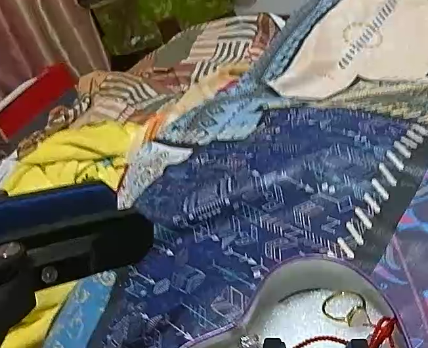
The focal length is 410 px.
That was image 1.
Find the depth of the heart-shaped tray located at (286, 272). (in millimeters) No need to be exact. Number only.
163
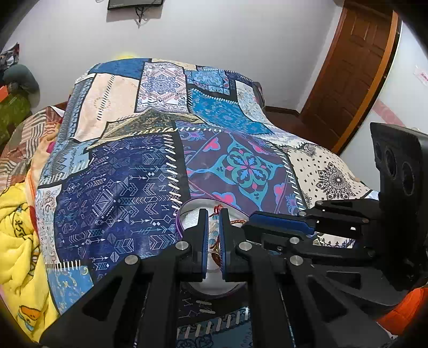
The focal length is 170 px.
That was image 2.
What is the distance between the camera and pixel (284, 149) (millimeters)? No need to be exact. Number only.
321
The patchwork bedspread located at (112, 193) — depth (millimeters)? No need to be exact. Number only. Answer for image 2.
164
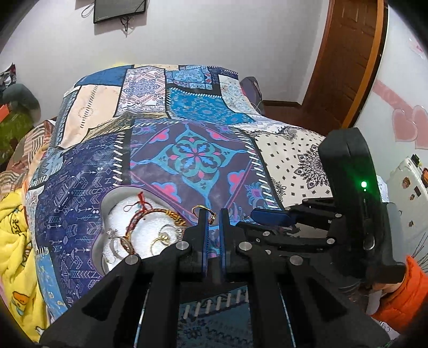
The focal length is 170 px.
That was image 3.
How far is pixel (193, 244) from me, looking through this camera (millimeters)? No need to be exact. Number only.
81
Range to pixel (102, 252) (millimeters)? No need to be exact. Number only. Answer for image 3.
110
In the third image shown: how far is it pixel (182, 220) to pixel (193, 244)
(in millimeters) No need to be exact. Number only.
70
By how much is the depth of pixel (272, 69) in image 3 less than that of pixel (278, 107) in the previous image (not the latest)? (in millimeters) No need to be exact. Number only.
447
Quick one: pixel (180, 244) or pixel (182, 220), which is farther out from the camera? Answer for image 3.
pixel (182, 220)
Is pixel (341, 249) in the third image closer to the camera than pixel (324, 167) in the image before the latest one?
yes
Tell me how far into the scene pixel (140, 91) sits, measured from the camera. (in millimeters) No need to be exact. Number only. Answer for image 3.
484
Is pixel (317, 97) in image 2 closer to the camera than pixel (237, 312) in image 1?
no
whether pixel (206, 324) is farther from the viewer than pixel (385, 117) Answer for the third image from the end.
no
